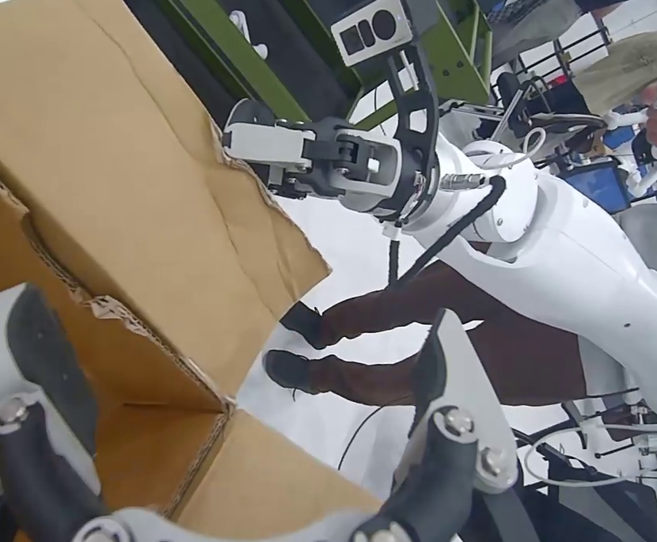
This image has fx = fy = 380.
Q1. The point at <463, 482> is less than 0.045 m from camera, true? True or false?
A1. false

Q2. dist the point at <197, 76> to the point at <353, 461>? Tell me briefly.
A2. Approximately 1.41 m.

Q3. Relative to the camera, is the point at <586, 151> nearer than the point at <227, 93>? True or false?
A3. false

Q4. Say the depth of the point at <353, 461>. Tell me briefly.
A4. Close to 1.38 m.

